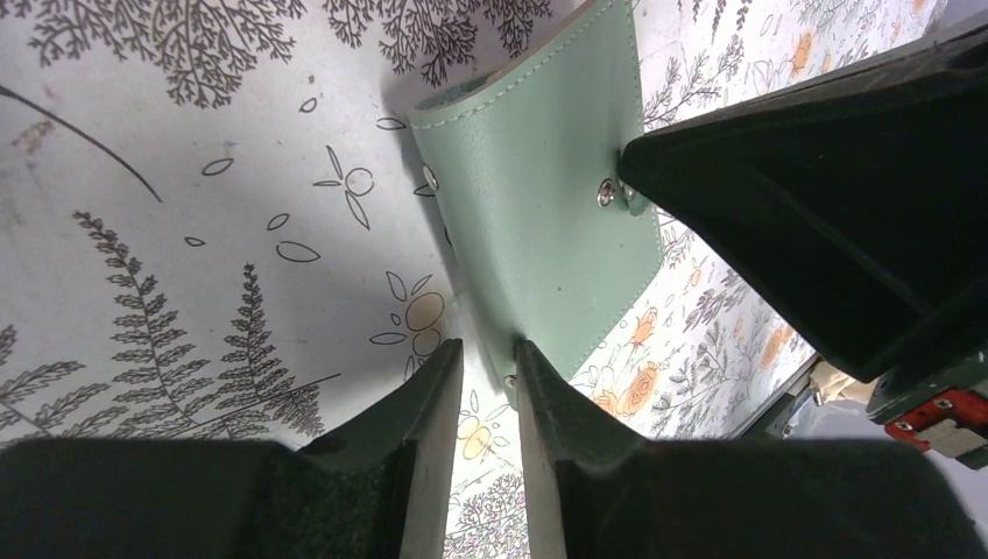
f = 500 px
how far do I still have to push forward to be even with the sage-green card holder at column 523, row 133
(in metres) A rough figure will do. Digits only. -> 0.02
